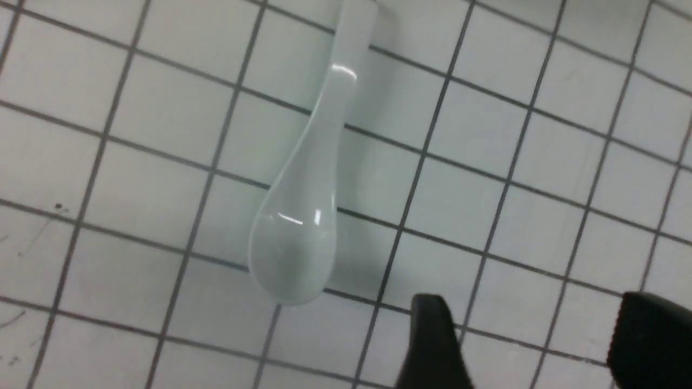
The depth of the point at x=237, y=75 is 22.8 centimeters.
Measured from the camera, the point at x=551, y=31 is 25.8 centimeters away.
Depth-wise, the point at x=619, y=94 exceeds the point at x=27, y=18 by 5.7 centimeters.
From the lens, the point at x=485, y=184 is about 25.4 centimeters away.
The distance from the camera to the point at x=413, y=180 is 24.7 centimeters.
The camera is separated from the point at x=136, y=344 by 22.6 centimeters.
